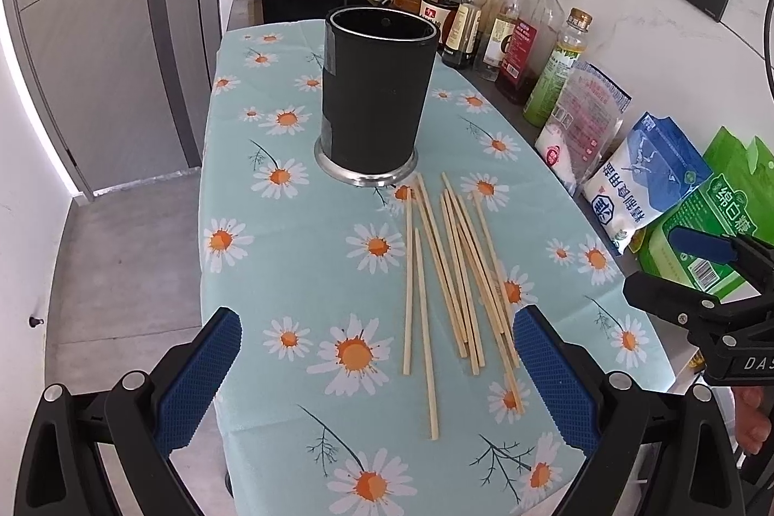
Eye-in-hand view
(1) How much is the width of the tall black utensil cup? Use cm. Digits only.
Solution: 9.7
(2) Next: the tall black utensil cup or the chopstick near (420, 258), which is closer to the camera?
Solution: tall black utensil cup
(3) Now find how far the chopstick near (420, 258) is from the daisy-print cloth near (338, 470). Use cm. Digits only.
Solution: 19.5
